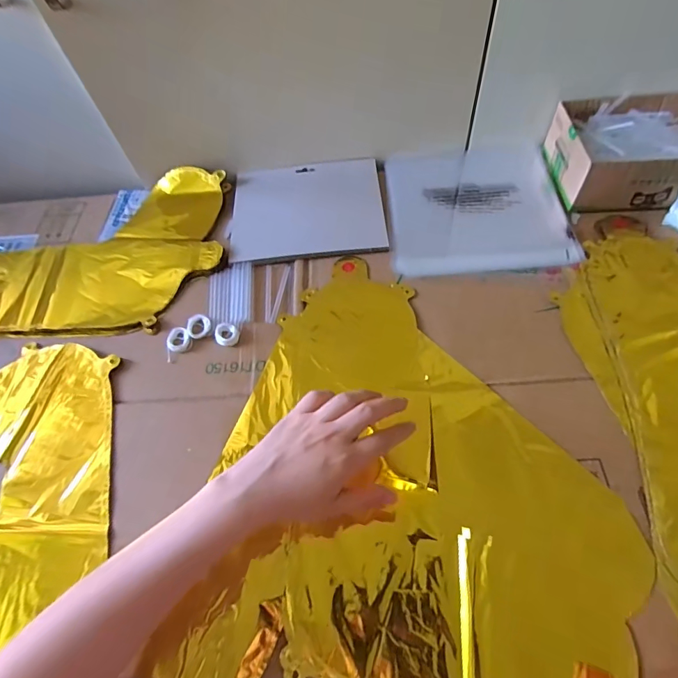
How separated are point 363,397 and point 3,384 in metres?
0.399

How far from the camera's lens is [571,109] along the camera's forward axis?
0.539 m

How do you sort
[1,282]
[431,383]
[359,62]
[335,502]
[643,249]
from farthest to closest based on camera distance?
[359,62] > [1,282] > [643,249] > [431,383] > [335,502]

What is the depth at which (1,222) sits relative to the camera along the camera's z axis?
652 mm

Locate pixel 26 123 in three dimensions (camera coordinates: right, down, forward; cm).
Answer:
(-68.5, -47.2, 93.7)

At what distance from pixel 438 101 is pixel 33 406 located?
67.3 centimetres

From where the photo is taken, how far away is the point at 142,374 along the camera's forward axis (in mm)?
460

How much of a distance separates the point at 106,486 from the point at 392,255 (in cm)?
38.0

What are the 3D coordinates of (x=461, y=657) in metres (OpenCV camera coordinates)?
(0.092, 0.237, 0.326)

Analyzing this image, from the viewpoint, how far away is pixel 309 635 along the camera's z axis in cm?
34.5

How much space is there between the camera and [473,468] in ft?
1.259

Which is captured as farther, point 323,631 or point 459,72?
point 459,72

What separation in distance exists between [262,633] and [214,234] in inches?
16.92

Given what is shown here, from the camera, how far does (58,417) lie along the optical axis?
44.1cm

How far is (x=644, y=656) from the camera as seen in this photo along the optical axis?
315 mm

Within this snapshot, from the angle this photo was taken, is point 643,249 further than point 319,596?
Yes

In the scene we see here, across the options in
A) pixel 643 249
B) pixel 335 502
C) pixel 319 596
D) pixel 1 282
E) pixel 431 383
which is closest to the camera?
pixel 335 502

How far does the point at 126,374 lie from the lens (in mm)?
462

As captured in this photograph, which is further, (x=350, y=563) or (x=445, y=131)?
(x=445, y=131)

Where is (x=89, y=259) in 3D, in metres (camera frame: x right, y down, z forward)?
(-0.312, -0.100, 0.538)

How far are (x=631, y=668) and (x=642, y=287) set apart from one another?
1.163ft

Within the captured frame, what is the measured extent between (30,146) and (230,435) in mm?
928

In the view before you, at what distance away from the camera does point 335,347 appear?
45.9cm
